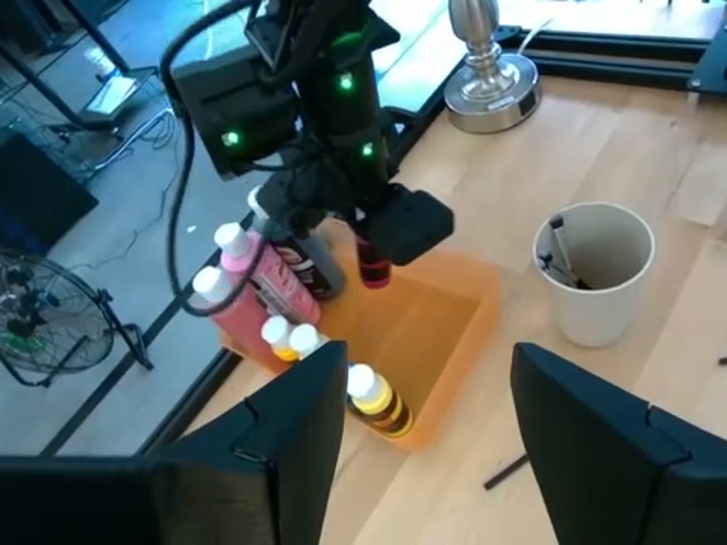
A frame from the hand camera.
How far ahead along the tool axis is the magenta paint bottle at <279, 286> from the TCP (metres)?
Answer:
The magenta paint bottle at <279, 286>: 0.375 m.
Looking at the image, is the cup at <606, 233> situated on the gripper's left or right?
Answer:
Right!
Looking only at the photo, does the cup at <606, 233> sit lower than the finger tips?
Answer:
No.
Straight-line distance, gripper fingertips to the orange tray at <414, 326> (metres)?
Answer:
Approximately 0.423 m.
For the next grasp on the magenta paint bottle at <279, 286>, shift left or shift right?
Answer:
Left, that's it.
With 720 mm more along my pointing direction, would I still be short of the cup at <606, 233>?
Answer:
no
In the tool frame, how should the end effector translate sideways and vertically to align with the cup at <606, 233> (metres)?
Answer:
Go 0.172 m right and 0.048 m down.
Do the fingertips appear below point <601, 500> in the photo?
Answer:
No.
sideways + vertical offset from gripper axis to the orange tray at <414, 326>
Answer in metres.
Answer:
Move 0.022 m right and 0.175 m down.
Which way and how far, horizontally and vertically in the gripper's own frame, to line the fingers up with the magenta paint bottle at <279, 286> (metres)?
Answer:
You'd move 0.119 m left and 0.126 m down.
